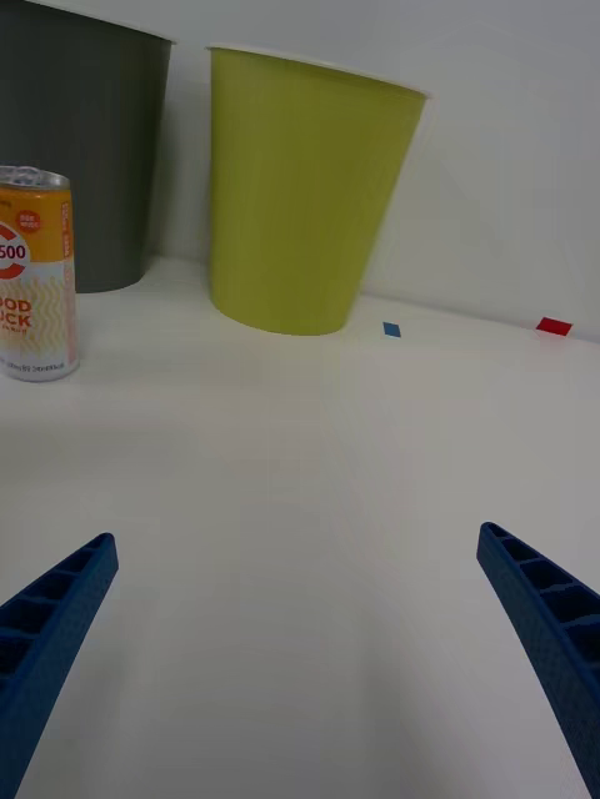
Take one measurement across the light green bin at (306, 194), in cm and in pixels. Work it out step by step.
True span ≈ 22.8 cm
Edge pixels: (261, 328), (319, 65)
Apparent span = √((319 − 261)² + (328 − 65)²) = 269 px
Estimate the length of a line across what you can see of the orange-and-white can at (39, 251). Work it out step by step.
True span ≈ 14.0 cm
Edge pixels: (39, 169), (39, 381)
Apparent span = 381 − 169 = 212 px
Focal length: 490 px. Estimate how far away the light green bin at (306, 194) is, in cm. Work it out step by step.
Depth = focal length × true span / apparent span = 490 × 22.8 / 269 = 41.5 cm
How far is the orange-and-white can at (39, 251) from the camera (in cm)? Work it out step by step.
Depth = focal length × true span / apparent span = 490 × 14.0 / 212 = 32.4 cm
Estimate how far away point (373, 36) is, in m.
0.499
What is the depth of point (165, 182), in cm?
58.9
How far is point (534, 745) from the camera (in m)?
0.201
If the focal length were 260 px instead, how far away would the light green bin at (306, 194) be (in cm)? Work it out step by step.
Depth = focal length × true span / apparent span = 260 × 22.8 / 269 = 22.0 cm
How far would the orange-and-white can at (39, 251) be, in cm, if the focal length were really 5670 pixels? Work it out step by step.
Depth = focal length × true span / apparent span = 5670 × 14.0 / 212 = 374.4 cm
